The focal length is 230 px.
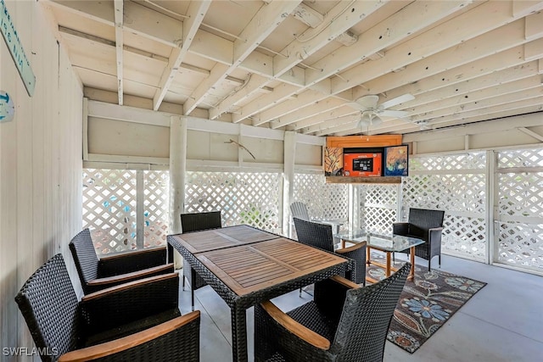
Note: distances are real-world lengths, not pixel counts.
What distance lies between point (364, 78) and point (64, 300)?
115 inches

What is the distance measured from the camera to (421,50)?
1.84m

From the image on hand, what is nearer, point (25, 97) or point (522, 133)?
point (25, 97)

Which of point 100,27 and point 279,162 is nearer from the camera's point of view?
point 100,27

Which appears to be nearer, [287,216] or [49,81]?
[49,81]

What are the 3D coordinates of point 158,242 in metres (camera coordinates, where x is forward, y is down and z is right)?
(3.59, 0.96, -1.79)

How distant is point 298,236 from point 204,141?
7.36 feet

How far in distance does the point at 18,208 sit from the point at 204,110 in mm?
3078

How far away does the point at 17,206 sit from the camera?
42.8 inches

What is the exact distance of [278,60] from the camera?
2137 millimetres

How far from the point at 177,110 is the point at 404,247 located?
12.8 ft

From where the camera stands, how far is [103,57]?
220 cm

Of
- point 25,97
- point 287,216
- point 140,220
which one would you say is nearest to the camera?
point 25,97

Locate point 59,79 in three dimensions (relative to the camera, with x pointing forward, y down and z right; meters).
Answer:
(1.84, -0.83, -1.72)

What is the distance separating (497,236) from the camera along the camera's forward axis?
4043 mm

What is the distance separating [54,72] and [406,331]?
3.77m

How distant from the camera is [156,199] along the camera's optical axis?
3564 millimetres

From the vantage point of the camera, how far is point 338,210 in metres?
5.78

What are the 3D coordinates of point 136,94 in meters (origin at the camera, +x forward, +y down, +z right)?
(3.24, -1.23, -1.93)

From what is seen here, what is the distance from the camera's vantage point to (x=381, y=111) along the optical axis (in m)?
2.81

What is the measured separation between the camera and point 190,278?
254 cm

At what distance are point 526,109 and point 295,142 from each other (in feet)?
12.0

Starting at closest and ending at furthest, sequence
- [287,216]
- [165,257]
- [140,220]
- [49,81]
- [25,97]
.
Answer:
1. [25,97]
2. [49,81]
3. [165,257]
4. [140,220]
5. [287,216]
